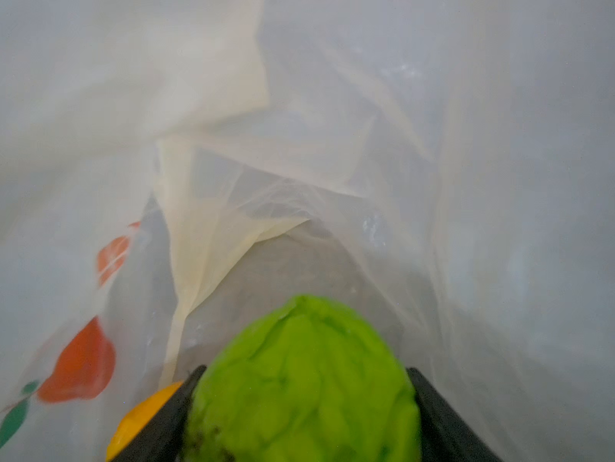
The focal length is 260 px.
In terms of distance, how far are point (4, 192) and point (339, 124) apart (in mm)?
345

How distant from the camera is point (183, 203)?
206mm

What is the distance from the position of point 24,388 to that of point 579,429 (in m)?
0.324

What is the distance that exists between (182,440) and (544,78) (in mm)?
264

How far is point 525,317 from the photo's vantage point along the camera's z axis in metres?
0.129

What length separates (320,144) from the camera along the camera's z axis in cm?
19.5

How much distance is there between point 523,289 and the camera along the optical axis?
0.133 meters

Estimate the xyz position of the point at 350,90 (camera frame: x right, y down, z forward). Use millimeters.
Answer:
(34, -105, 206)

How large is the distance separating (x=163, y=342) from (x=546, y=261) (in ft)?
0.751

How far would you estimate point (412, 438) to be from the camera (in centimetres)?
6.6

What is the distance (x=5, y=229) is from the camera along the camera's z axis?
0.247 meters

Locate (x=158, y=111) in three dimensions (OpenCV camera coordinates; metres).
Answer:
(-0.146, -0.110, 0.254)

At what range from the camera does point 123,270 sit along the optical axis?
0.197m

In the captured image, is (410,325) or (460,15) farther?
(460,15)

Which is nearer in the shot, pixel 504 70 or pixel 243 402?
pixel 243 402

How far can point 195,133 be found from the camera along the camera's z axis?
230 mm

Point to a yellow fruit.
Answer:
(140, 416)

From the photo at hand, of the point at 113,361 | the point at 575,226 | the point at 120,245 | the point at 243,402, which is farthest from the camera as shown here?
the point at 120,245
